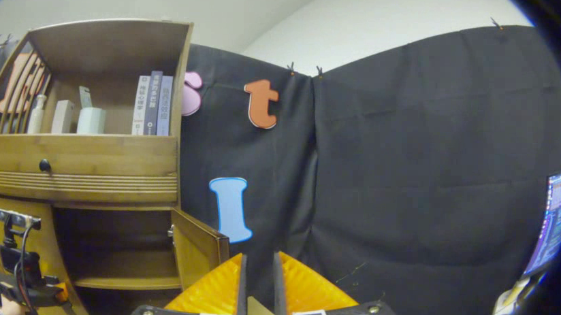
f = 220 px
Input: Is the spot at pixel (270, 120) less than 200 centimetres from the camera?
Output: yes
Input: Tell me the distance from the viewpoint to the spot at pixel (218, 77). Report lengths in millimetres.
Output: 862 millimetres
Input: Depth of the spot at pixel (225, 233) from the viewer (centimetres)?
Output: 65.8 centimetres
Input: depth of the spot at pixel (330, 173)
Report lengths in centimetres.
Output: 87.8 centimetres
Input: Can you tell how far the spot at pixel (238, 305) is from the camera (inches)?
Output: 2.9 inches
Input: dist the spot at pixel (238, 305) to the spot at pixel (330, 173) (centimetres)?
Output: 83.3 centimetres
